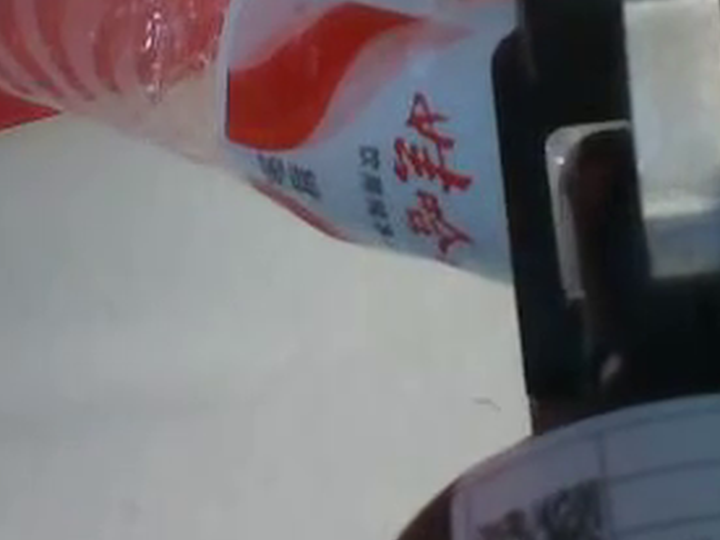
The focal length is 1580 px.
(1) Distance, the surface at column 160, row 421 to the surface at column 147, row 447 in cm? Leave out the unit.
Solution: 1.1
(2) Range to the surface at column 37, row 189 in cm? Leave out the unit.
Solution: 46.3
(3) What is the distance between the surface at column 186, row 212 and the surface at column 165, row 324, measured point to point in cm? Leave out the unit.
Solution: 4.2
